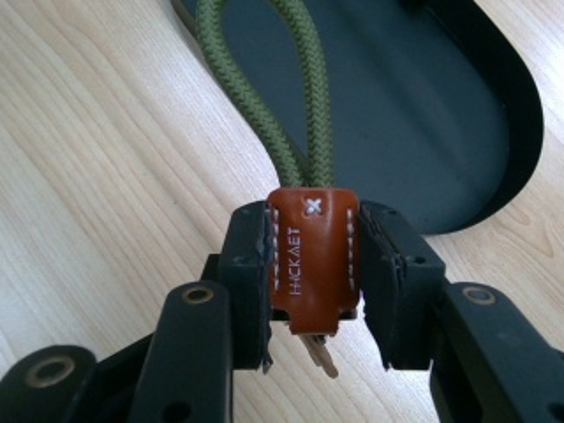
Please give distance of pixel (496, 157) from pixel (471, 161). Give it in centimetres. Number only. 1.8
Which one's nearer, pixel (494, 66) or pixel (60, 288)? pixel (60, 288)
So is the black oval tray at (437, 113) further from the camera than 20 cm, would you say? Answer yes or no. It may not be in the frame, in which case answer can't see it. yes
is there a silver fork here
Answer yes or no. no
